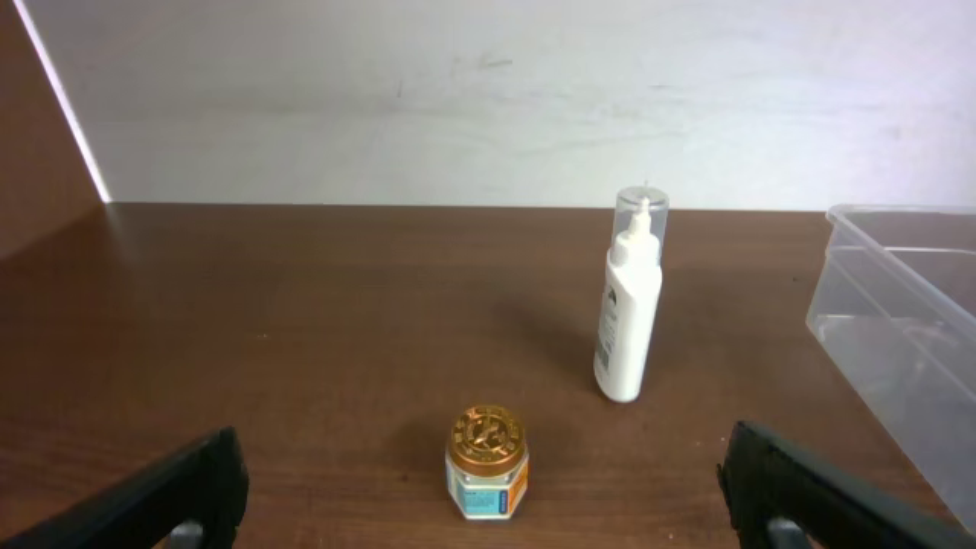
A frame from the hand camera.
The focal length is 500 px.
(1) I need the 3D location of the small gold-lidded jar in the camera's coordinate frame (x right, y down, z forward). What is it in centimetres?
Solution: (-0.3, 9.1, 24.9)
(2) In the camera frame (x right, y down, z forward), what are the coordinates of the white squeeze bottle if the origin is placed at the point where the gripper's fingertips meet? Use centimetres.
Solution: (8.4, -2.4, 20.1)
